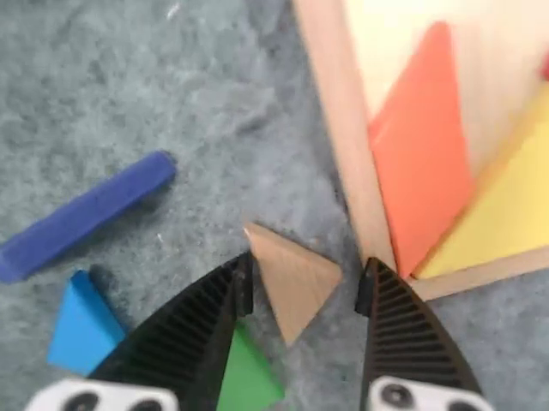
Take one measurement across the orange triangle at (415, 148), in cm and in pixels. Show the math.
Actual size ≈ 2.7 cm
Edges: (373, 155), (465, 142)
Size in pixels = sqrt((465 - 373)^2 + (155 - 142)^2) = 93 px
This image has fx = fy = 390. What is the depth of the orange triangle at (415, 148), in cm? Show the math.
Depth = focal length * actual size / size in pixels = 390 * 2.7 / 93 = 11.3 cm
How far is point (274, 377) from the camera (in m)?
0.145
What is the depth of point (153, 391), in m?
0.072
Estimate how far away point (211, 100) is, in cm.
10.0
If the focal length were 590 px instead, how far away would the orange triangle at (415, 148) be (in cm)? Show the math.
Depth = focal length * actual size / size in pixels = 590 * 2.7 / 93 = 17.1 cm
